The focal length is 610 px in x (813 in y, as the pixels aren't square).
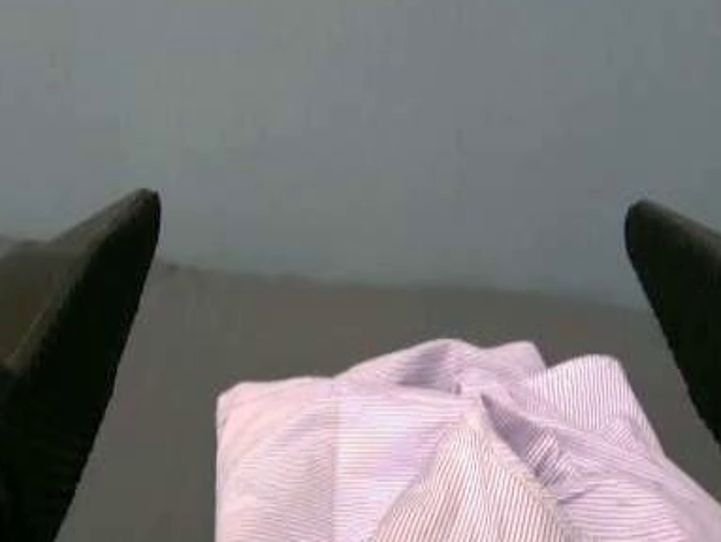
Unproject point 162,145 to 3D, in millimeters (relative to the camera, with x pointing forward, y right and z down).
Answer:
(637, -210, -99)

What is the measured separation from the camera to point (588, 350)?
21.78 inches

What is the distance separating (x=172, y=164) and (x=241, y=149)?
0.078m

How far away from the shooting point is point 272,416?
0.385 m

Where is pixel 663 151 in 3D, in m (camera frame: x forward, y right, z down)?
(0.598, 0.291, -0.087)

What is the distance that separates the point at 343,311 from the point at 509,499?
0.329 metres

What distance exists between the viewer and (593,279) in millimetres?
636

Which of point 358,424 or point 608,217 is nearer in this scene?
point 358,424

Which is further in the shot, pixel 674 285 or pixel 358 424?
pixel 358 424

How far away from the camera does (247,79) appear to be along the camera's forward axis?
0.611 meters

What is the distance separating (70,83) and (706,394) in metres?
0.655

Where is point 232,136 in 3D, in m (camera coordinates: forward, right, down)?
(0.627, -0.134, -0.105)

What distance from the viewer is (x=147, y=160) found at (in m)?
0.642

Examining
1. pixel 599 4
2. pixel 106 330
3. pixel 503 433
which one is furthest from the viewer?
pixel 599 4

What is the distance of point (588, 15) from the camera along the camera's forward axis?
0.569 m

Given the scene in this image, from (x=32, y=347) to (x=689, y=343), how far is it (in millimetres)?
107

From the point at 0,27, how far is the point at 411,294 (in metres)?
0.475

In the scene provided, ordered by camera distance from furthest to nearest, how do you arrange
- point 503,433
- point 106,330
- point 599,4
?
point 599,4, point 503,433, point 106,330

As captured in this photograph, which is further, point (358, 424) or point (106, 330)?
point (358, 424)

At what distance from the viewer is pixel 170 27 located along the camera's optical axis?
0.602 meters

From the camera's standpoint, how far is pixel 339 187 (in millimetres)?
632

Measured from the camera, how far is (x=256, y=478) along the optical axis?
0.363m

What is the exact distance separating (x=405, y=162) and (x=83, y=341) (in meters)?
0.538
